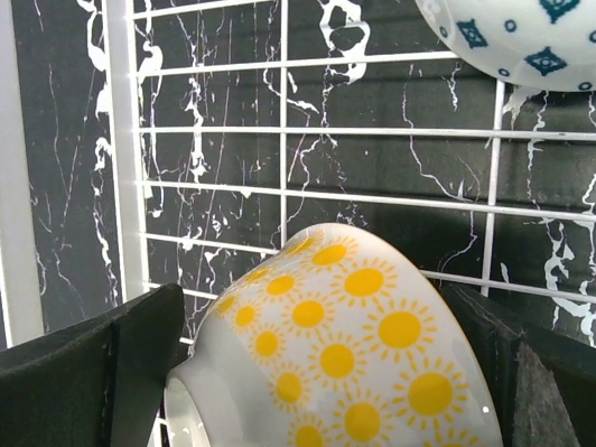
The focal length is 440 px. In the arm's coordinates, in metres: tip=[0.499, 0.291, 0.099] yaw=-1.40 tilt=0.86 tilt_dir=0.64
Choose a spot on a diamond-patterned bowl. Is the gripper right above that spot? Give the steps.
Diamond-patterned bowl: at (559, 15)
Going straight down, the gripper lands at: (311, 292)
Gap right in the image ≈ 0.071 m
Gap up in the image ≈ 0.077 m
Image right, in the arm's axes = (cos(yaw), sin(yaw)) = (cos(-1.40), sin(-1.40)) = (0.170, -0.985)
Image up, in the arm's axes = (-sin(yaw), cos(yaw)) = (0.985, 0.170)
Move = gap right * image right + gap up * image up = 0.071 * (0.170, -0.985) + 0.077 * (0.985, 0.170) = (0.088, -0.057) m
New position = tip + move = (0.499, 0.291) + (0.088, -0.057) = (0.587, 0.234) m
Length of the move = sqrt(0.088^2 + (-0.057)^2) = 0.105 m
Lined up (within 0.02 m)? 0.105 >= 0.02, so no
